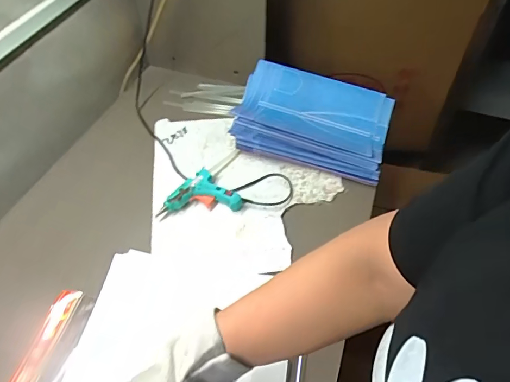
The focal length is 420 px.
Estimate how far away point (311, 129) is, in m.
0.82
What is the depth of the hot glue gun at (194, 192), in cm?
72.3
